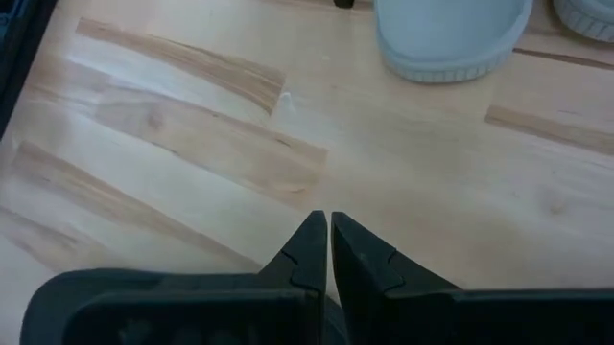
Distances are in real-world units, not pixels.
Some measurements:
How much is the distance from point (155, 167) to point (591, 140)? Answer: 28.3 cm.
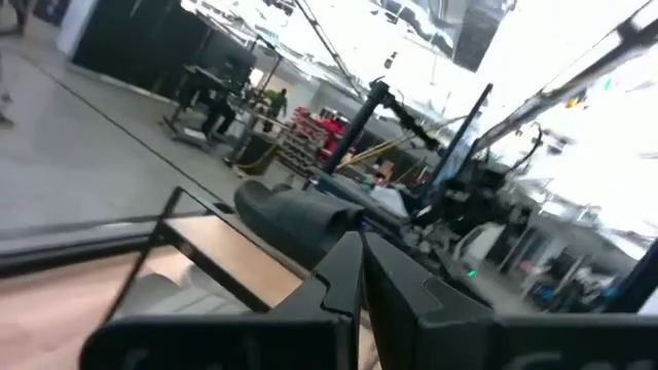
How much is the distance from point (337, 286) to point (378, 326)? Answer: 2.3 cm.
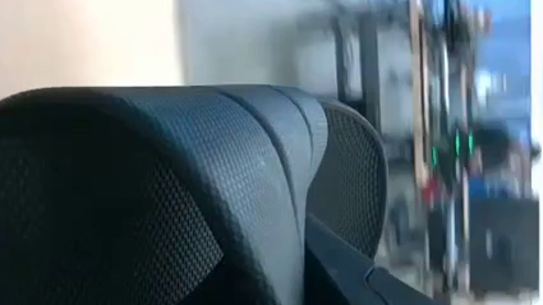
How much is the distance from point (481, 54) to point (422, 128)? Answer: 55.4 cm.
